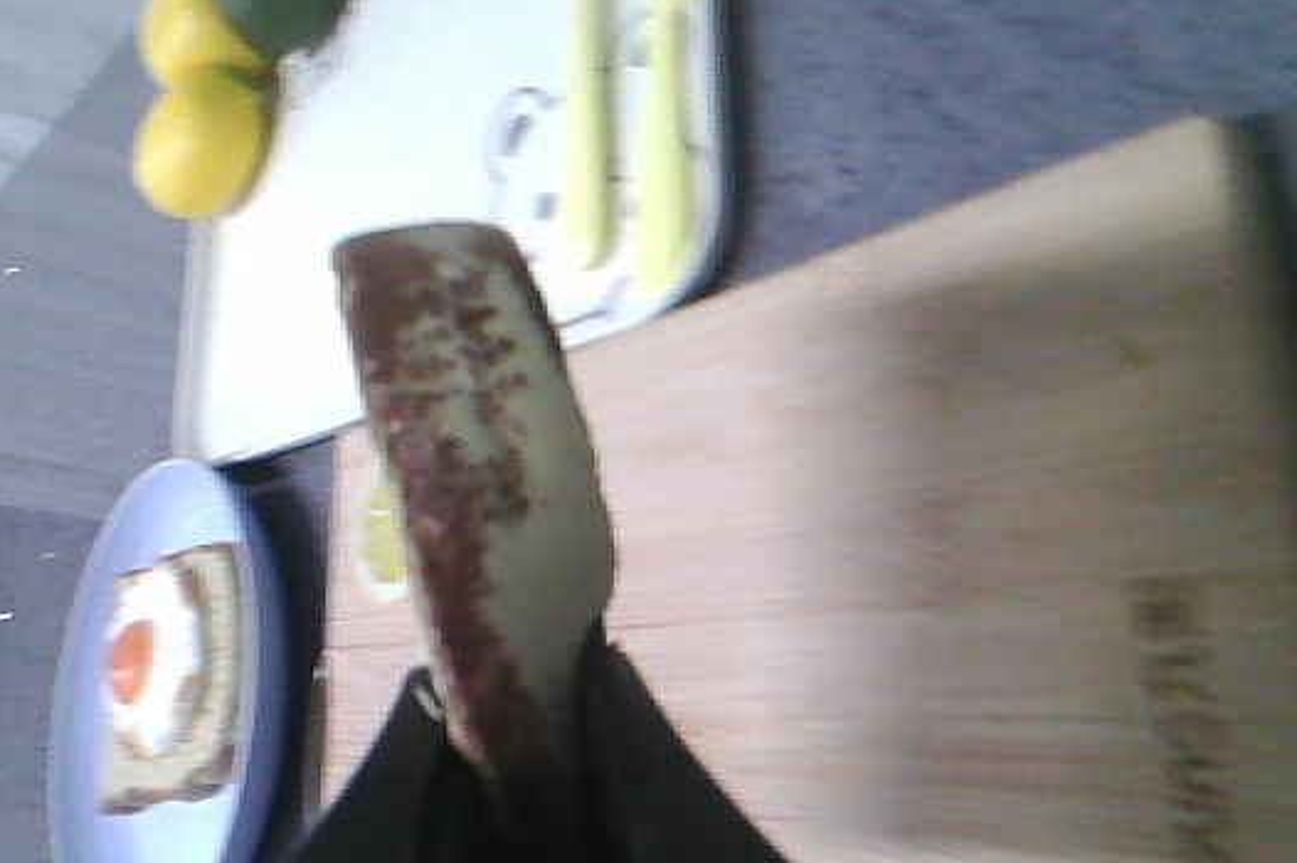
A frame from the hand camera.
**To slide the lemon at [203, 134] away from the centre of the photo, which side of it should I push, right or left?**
Right

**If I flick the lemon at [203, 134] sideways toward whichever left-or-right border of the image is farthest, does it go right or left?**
Right

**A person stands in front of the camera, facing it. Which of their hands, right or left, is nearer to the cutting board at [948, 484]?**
Left

